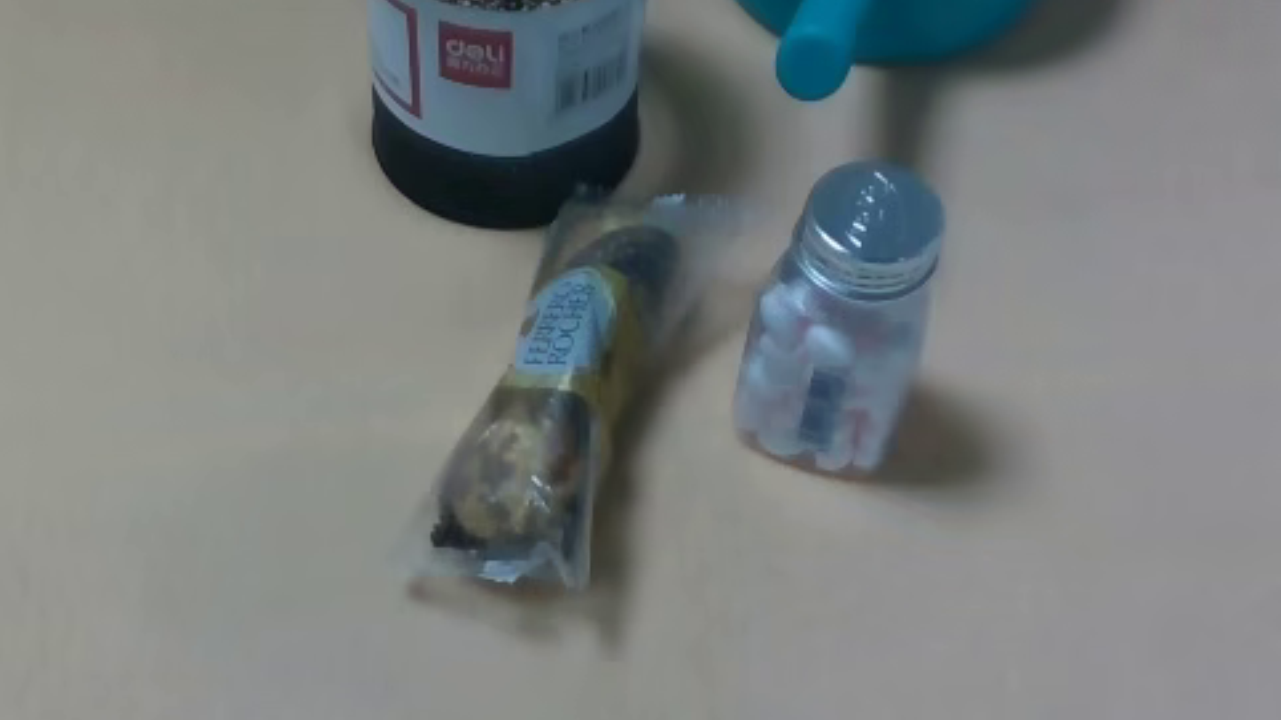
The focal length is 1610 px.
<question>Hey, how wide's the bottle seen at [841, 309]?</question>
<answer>Something like 0.038 m.</answer>
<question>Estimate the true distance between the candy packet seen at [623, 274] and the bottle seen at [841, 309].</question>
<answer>About 0.066 m.</answer>
